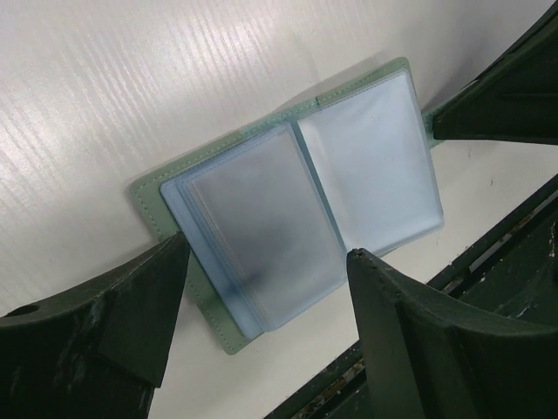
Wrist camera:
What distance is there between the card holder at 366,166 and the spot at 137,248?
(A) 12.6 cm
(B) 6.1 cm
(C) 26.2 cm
(A)
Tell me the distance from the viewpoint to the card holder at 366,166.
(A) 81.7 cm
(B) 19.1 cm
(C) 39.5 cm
(B)
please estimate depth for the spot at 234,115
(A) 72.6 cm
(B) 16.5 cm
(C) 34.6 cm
(B)
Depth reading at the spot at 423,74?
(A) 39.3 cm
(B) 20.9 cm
(B)
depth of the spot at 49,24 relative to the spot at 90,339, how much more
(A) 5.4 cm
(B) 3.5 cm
(A)
